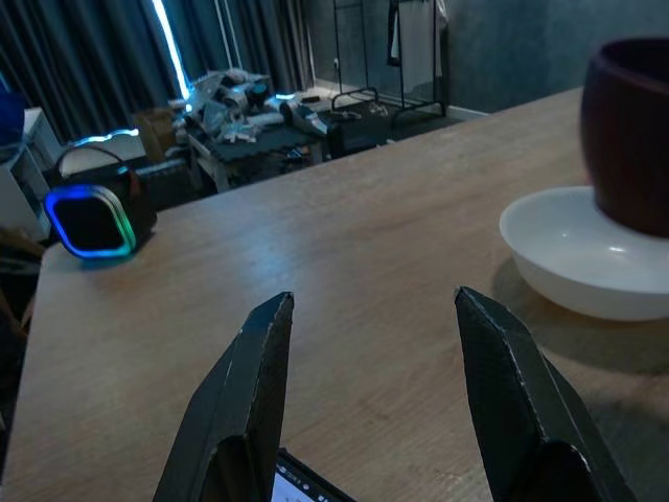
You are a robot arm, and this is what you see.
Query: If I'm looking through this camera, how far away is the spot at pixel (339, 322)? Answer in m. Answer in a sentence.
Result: The camera sees the spot at pixel (339, 322) at a depth of 0.340 m.
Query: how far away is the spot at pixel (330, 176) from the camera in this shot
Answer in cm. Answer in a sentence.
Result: From where the picture was taken, the spot at pixel (330, 176) is about 61.9 cm away.
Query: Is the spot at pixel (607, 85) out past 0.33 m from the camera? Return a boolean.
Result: False
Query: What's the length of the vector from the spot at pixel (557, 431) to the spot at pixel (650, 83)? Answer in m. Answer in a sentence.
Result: The real-world distance between the spot at pixel (557, 431) and the spot at pixel (650, 83) is approximately 0.164 m.
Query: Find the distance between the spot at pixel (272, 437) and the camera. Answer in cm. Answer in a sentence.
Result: The range from the camera to the spot at pixel (272, 437) is 8.3 cm.
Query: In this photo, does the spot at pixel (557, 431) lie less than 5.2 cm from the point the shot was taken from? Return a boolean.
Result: False
